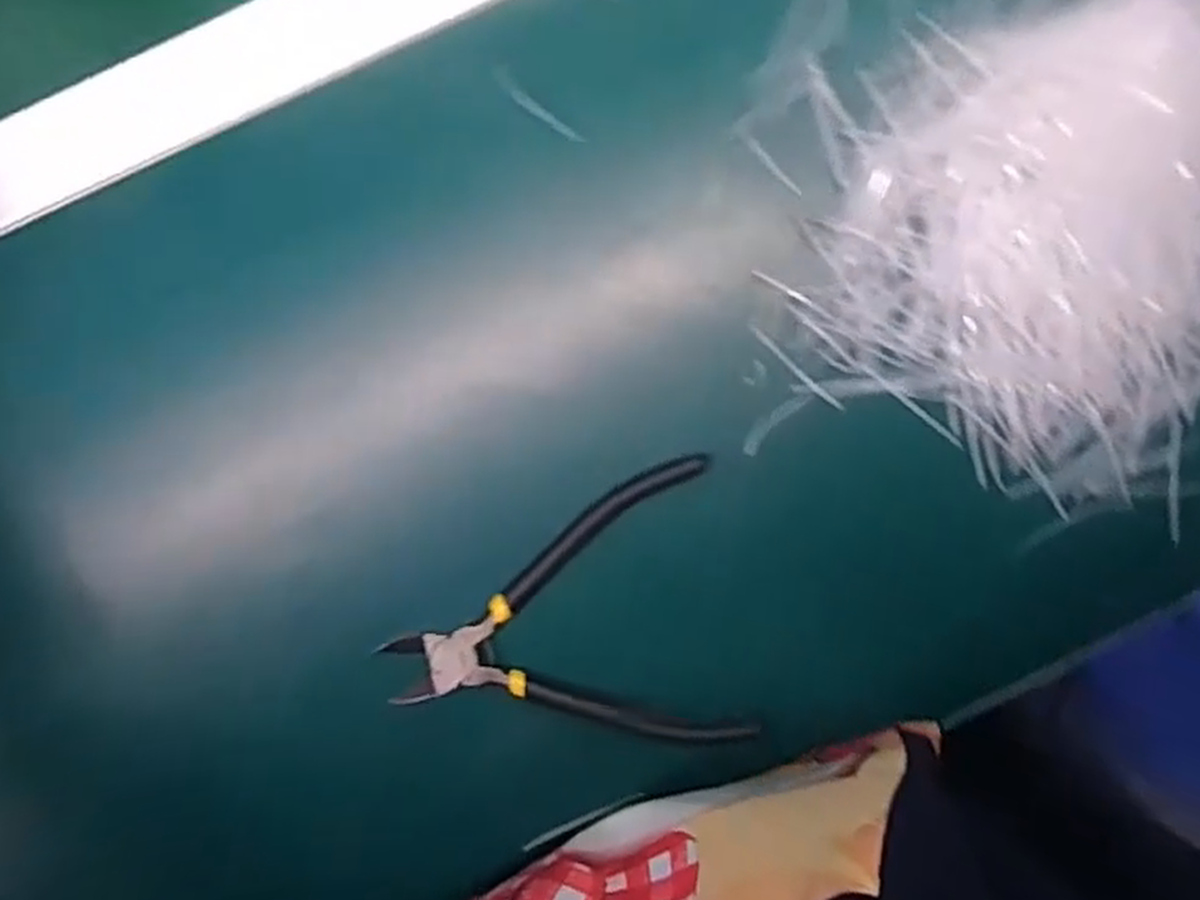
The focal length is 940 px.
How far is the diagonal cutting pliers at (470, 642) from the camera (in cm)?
38.4
